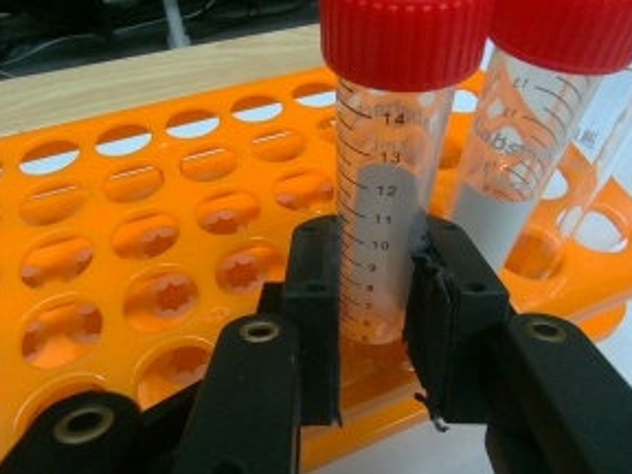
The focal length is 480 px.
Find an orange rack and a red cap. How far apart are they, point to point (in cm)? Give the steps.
Orange rack: pixel (75, 242), depth ~ 12.7 cm
Red cap: pixel (404, 27), depth ~ 4.5 cm
Difference across the image ~ 7.8 cm
Depth difference = 12.7 - 4.5 = 8.2 cm
Distance = sqrt(difference across the image**2 + depth difference**2) = sqrt(7.8**2 + 8.2**2) = 11.3 cm
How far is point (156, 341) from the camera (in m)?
0.106
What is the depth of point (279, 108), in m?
0.169
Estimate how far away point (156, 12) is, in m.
1.752
